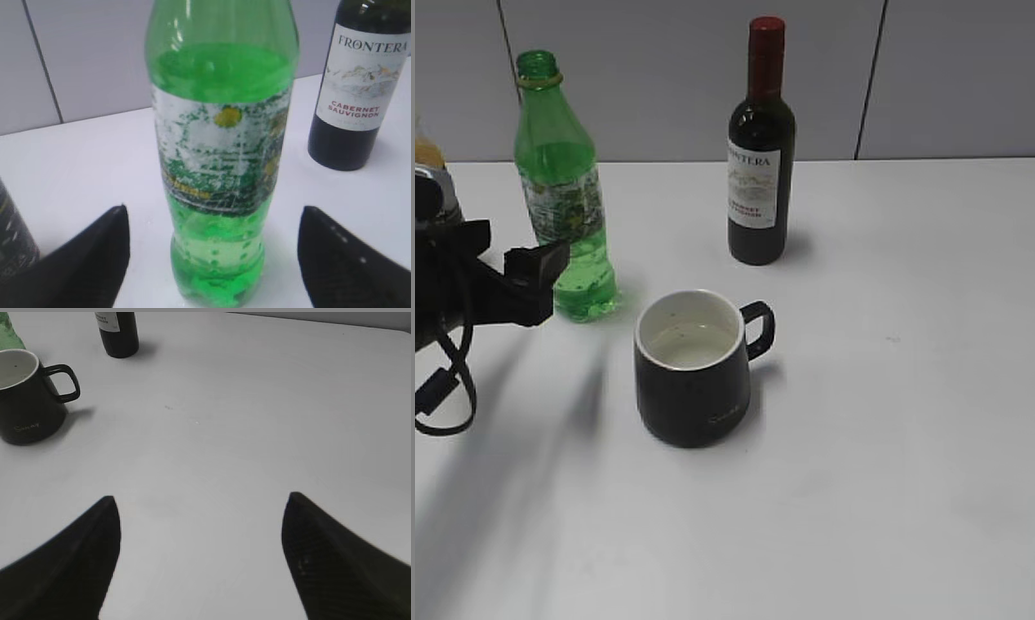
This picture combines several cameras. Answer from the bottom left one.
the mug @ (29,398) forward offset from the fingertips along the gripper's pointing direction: 262 mm.
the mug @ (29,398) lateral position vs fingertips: Left: 194 mm.
